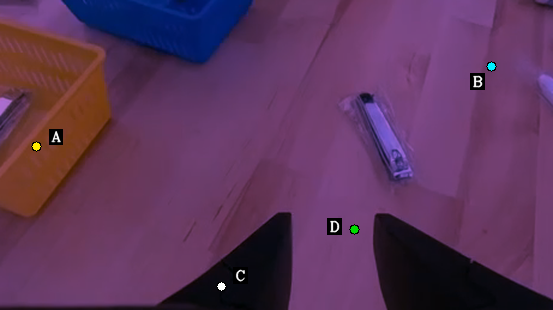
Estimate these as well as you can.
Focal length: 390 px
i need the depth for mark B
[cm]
32 centimeters.
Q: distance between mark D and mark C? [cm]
19 centimeters.
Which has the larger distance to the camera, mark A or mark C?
Mark A.
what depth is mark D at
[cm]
24 centimeters.
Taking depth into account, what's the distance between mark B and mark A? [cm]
34 centimeters.
